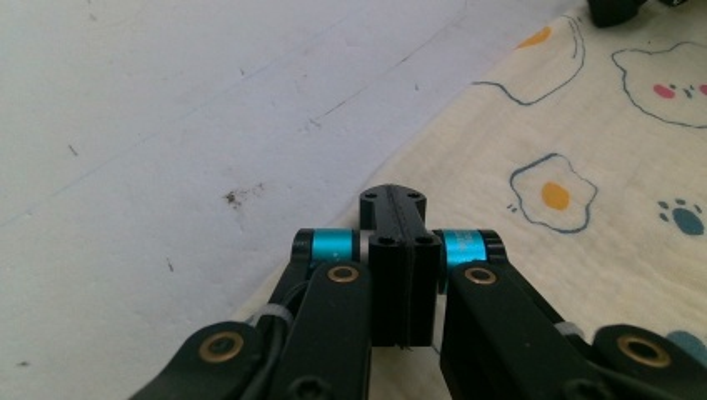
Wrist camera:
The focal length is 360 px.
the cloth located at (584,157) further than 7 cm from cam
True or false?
True
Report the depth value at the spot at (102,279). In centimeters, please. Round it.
10
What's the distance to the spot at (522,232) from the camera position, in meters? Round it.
0.12
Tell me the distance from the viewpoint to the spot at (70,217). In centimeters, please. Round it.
11
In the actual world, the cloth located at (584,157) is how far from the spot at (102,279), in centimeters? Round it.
17
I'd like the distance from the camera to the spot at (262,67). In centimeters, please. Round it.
15
